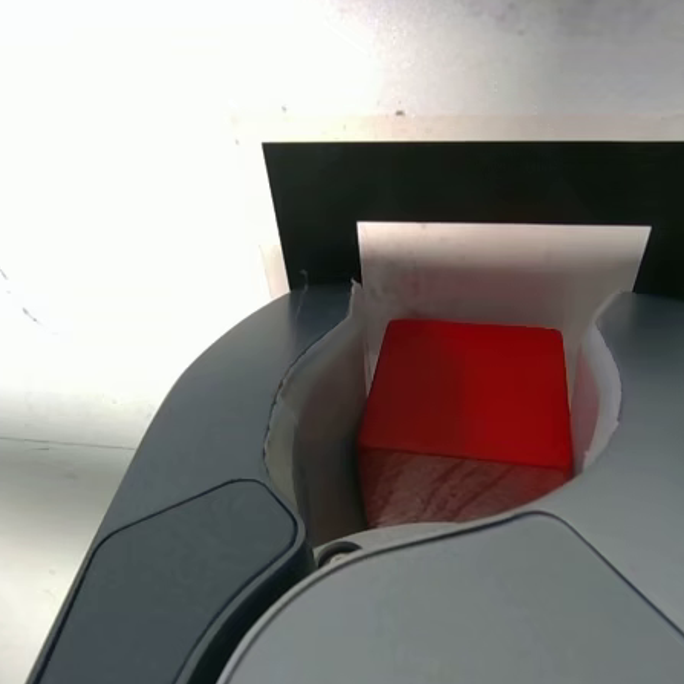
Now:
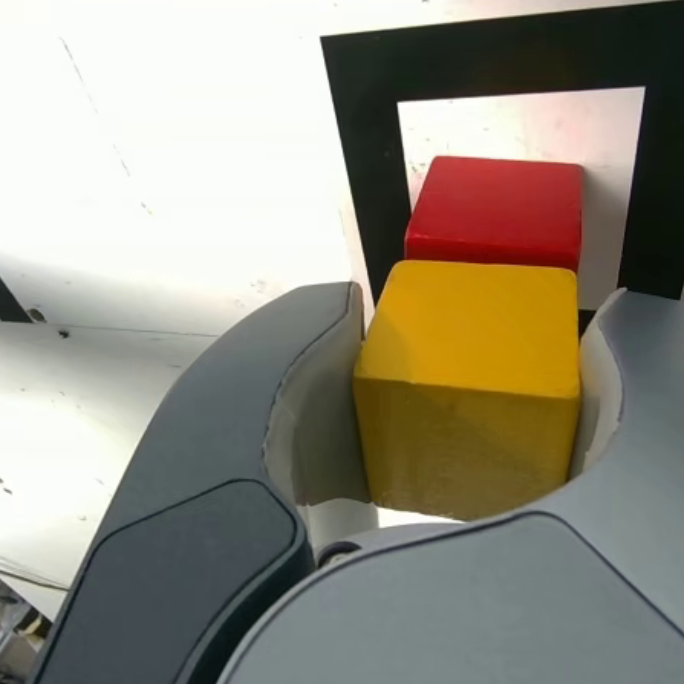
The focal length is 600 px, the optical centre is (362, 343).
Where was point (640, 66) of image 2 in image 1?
[649, 205]
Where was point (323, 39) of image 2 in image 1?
[266, 146]
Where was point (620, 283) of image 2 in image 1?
hidden
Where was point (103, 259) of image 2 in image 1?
out of view
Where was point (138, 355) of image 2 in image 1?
[22, 464]
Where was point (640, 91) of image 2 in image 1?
[645, 230]
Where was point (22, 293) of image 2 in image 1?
out of view
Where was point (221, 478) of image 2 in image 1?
on the gripper
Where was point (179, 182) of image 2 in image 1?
[73, 290]
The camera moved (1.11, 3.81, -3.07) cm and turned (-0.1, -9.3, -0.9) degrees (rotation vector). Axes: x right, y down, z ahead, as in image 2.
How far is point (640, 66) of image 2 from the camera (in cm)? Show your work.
Same point in image 1: (649, 205)
Lens distortion: small
Without the rotation = (649, 205) rotated by (0.1, 9.3, 0.9) degrees = (783, 196)
Parallax in x = 783 − 640 = 143 px
Pixels from centre = 783 − 362 = 421 px
Depth = (focal length × move right − pixels from centre × move ahead) ÷ parallax = (600 × 1.11 − 421 × (-3.07)) ÷ 143 = (666 − (-1292.47)) ÷ 143 = 1958.47 ÷ 143 = 13.7 cm
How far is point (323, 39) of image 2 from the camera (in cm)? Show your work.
Same point in image 1: (266, 146)
Lens distortion: small
Without the rotation = (266, 146) rotated by (0.1, 9.3, 0.9) degrees = (367, 147)
Parallax in y = 147 − 39 = 108 px
Pixels from centre = 147 − 343 = -196 px
Depth = (focal length × move down − pixels from centre × move ahead) ÷ parallax = (600 × 3.81 − (-196) × (-3.07)) ÷ 108 = (2286 − 601.72) ÷ 108 = 1684.28 ÷ 108 = 15.6 cm
